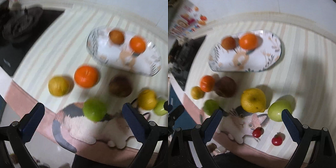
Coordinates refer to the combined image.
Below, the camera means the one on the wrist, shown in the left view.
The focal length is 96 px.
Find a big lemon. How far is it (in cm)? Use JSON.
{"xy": [147, 99], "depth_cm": 20.4}
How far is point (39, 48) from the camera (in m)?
0.331
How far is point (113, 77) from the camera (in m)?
0.281
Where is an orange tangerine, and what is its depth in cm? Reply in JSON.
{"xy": [86, 76], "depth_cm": 23.6}
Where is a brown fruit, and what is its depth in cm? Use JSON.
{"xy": [120, 86], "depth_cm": 21.4}
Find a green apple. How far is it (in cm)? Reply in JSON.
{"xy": [159, 107], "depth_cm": 20.4}
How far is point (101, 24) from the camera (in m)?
0.357
